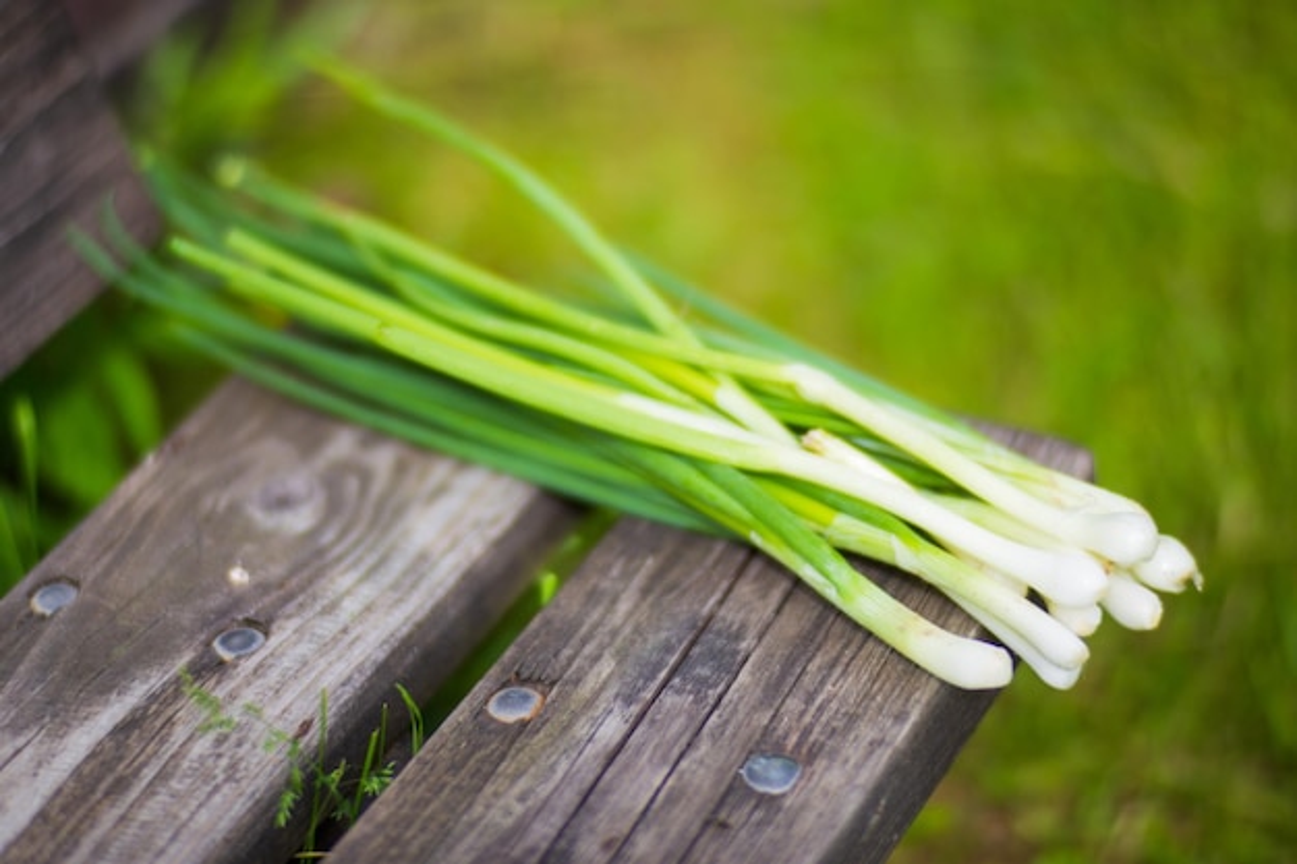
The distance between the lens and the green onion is twenty-four inches.
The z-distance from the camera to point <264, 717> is twenty-three inches.
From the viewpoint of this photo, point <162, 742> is twenty-two inches away.
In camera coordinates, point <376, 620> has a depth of twenty-four inches.
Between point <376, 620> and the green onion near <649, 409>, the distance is four inches.
